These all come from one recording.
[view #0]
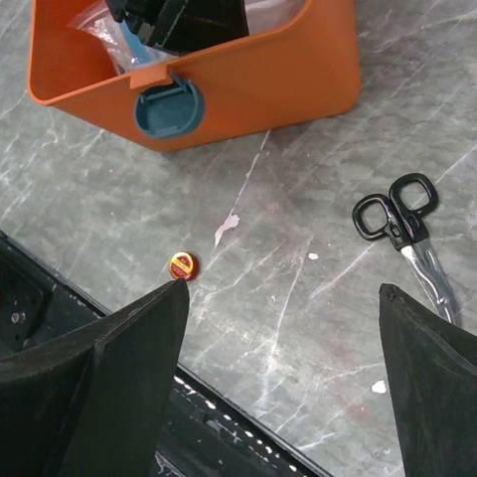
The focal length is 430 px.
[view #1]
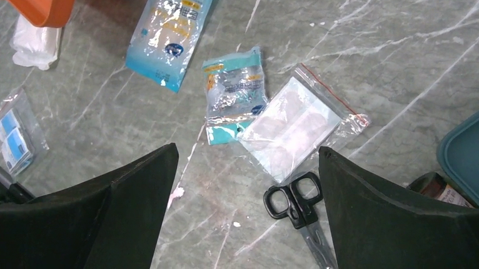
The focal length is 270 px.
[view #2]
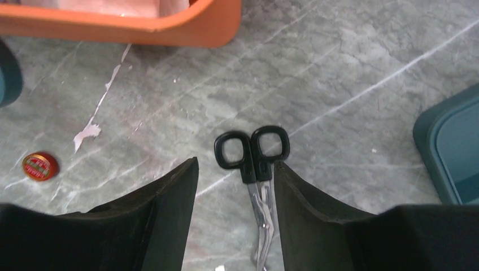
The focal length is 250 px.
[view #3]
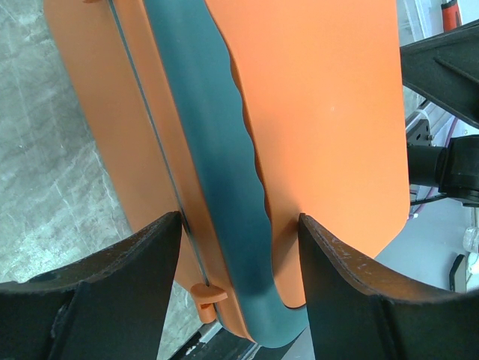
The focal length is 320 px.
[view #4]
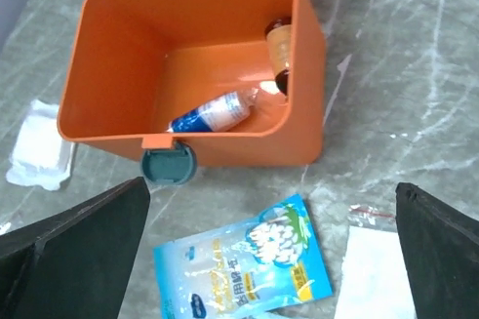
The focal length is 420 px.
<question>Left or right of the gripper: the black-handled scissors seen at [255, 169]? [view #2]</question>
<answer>right</answer>
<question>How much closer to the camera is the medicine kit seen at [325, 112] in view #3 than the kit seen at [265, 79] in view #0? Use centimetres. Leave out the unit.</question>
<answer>12.3</answer>
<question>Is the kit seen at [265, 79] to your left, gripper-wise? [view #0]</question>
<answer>yes</answer>
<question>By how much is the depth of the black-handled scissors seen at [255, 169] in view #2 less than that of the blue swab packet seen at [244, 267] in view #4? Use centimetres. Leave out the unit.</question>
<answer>18.7</answer>
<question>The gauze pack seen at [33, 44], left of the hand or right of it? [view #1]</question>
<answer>left</answer>
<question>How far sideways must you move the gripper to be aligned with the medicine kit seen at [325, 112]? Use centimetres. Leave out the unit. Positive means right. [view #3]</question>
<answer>+4.1</answer>
